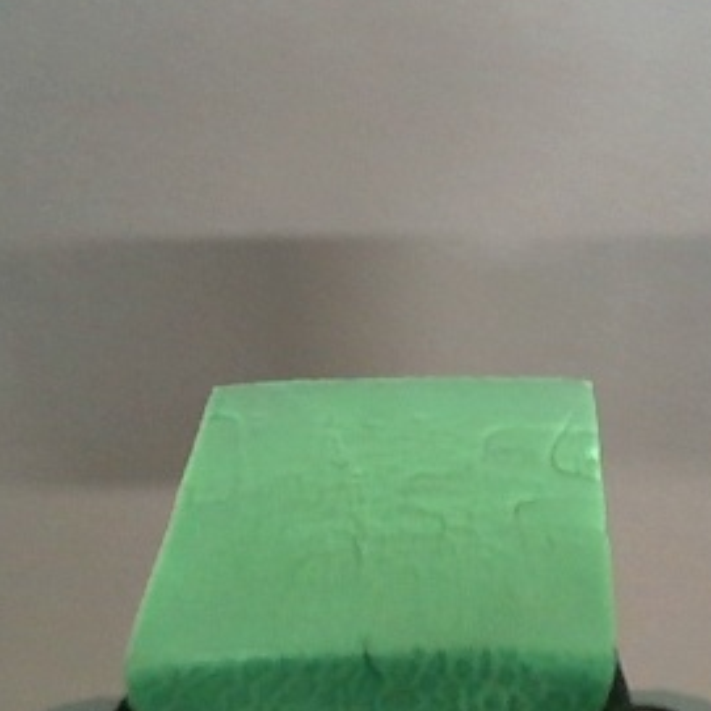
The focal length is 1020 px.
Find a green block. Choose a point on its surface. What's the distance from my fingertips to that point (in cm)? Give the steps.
Where the fingertips would meet: pixel (395, 633), depth ≈ 16.4 cm
Green block: pixel (371, 646), depth ≈ 11.3 cm
Ahead = object depth - fingertip depth = 11.3 - 16.4 = -5.1 cm
Right of the fingertips ≈ 0.1 cm
Down from the fingertips ≈ -1.7 cm
Straight-line distance = sqrt(ahead^2 + right^2 + down^2) = sqrt((-5.1)^2 + 0.1^2 + (-1.7)^2) = 5.4 cm
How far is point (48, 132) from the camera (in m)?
0.241
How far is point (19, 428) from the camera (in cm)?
27.0
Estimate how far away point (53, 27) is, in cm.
23.2
